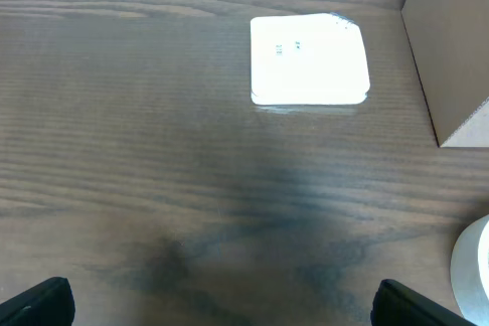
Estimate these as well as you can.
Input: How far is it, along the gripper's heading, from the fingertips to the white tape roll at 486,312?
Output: 3.6 cm ahead.
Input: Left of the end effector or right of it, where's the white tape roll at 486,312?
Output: I'd say right.
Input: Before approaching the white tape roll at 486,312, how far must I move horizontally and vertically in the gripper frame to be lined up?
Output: Move the gripper 12.3 cm right and 4.7 cm down.
